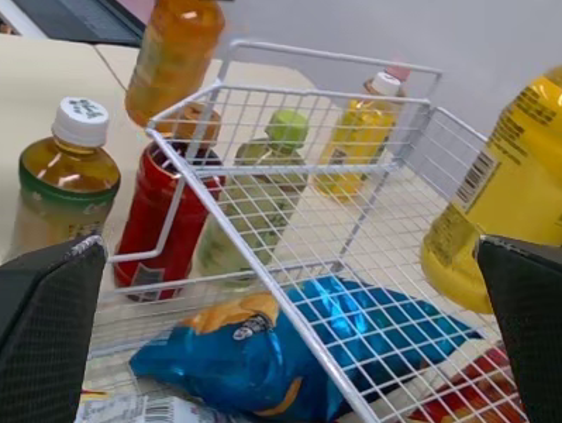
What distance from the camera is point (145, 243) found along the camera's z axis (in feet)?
1.227

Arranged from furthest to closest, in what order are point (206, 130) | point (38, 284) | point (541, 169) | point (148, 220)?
point (148, 220), point (206, 130), point (541, 169), point (38, 284)

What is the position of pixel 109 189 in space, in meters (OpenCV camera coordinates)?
(-0.103, -0.013, 0.324)

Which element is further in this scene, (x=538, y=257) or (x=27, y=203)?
(x=27, y=203)

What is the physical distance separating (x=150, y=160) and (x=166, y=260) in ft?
0.237

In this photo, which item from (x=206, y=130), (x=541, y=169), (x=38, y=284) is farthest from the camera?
(x=206, y=130)

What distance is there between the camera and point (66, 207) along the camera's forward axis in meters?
0.310

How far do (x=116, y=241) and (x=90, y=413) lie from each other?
17.2 cm

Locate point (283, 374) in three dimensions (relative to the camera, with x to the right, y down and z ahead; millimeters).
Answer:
(1, 82, 278)

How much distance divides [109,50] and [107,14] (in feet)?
1.725

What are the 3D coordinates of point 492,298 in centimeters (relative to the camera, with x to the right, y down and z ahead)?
(3.9, 1.6, 10.3)

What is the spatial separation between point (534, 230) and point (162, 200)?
0.722ft

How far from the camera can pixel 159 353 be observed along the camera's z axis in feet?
1.102

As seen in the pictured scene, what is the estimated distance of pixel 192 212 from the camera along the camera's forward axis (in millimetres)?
364

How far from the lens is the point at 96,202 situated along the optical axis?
0.319 metres

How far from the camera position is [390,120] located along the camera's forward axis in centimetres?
59.3

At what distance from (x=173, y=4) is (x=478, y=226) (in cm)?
25.9

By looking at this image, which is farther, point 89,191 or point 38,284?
point 89,191

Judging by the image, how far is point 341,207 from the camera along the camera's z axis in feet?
2.057

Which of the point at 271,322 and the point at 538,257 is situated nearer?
the point at 538,257

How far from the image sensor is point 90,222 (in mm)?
325

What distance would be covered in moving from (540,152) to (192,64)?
0.265 meters

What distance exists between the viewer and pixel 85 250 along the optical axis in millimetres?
89
